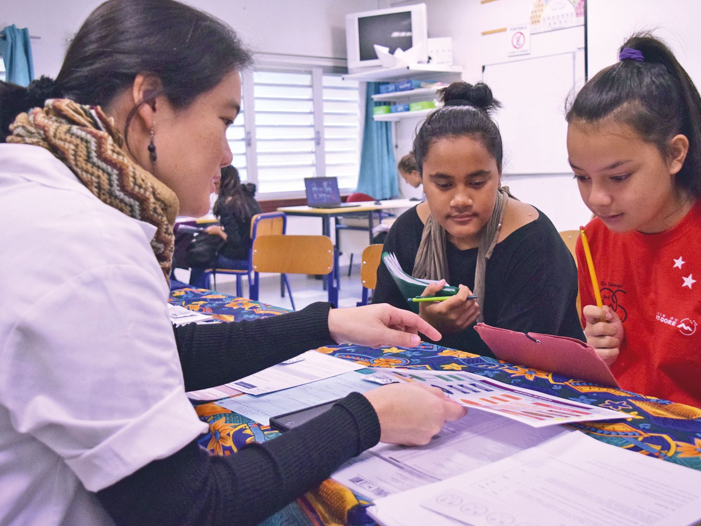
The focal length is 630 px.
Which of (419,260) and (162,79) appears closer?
(162,79)

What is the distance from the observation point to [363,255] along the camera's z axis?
2724 millimetres

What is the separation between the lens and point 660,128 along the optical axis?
120cm

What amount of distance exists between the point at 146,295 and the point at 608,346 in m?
0.99

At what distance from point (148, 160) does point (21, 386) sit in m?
0.36

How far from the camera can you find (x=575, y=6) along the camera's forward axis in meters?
5.15

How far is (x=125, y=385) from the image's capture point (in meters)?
0.60

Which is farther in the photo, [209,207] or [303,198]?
[303,198]

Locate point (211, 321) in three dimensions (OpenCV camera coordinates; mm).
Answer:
(-339, 142, 1543)

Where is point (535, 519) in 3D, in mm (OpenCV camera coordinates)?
(179, 248, 603)

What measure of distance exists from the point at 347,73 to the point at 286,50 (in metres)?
0.84

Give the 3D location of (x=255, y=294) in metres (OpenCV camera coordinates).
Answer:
(-0.49, 0.16, 3.25)

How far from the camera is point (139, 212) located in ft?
2.44

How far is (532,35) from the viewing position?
549 cm

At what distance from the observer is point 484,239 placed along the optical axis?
158 centimetres

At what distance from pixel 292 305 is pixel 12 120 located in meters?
3.34

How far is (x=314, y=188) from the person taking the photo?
19.3ft

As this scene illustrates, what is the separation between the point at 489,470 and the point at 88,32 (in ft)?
2.44

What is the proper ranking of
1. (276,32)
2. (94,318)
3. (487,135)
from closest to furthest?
(94,318) < (487,135) < (276,32)

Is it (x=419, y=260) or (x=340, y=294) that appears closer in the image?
(x=419, y=260)

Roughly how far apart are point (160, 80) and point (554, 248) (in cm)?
103

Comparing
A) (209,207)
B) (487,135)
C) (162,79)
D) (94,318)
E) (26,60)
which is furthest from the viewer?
(26,60)

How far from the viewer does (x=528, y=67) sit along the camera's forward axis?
17.9 feet
